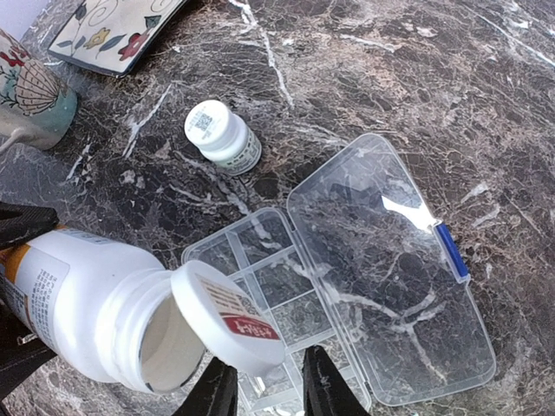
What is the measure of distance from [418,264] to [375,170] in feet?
0.20

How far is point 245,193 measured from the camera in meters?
0.18

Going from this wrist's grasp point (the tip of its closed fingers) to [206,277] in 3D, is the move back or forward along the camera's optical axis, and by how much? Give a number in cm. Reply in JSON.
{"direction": "back", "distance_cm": 1.7}

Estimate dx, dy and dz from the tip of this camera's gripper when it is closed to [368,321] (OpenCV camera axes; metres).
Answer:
(0.055, 0.011, 0.057)

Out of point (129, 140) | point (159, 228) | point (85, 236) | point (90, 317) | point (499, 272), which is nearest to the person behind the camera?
point (90, 317)

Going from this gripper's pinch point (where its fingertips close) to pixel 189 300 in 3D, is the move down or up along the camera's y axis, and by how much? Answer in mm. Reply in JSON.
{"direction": "up", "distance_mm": 31}

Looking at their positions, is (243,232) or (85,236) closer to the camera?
(85,236)

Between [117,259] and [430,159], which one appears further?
[430,159]

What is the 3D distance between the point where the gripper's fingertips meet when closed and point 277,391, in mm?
80

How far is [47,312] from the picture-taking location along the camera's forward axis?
0.07m

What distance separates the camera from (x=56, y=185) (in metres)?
0.23

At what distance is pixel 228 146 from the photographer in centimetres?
15.1

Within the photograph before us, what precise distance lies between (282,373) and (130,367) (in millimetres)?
114

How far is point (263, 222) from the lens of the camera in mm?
177

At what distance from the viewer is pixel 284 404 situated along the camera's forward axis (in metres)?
0.15

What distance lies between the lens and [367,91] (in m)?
0.18

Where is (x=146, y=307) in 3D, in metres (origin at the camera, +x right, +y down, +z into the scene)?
(-0.032, 0.025, 0.069)

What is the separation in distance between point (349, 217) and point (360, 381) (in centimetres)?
9.5

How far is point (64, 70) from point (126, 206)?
0.759 feet

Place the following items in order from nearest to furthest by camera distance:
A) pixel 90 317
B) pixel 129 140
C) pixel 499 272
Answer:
pixel 90 317, pixel 499 272, pixel 129 140

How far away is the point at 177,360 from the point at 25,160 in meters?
0.32

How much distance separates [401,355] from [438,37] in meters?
0.22

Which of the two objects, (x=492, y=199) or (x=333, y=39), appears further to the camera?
(x=333, y=39)

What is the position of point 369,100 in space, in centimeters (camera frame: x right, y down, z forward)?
(6.5, -7.0, 17.8)

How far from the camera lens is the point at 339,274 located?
16.0cm

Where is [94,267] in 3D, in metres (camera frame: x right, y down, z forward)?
(-0.051, 0.017, 0.076)

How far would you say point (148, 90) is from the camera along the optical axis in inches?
8.88
